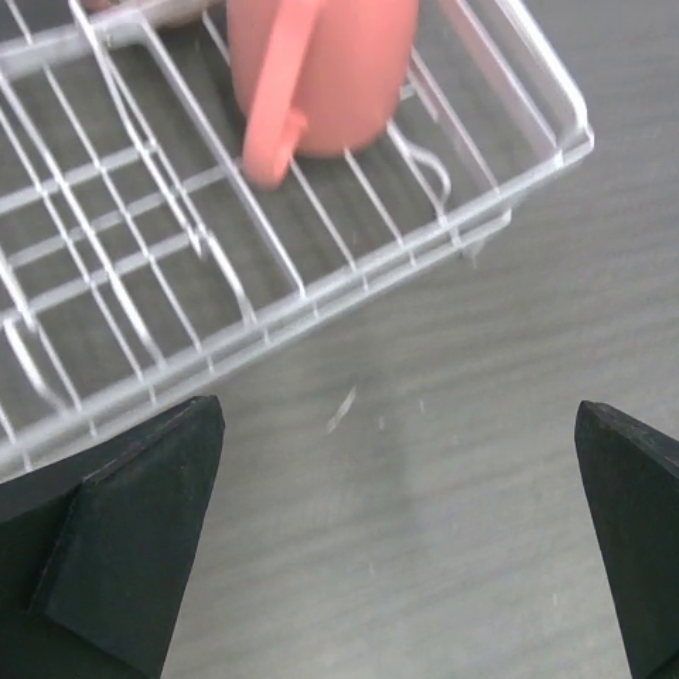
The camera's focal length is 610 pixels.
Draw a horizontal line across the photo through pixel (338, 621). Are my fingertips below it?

No.

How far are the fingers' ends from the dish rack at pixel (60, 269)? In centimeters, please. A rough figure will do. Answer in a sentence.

The dish rack at pixel (60, 269) is located 22 centimeters from the end effector's fingertips.

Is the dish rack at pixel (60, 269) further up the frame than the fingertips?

Yes.

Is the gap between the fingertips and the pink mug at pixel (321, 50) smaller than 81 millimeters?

No.

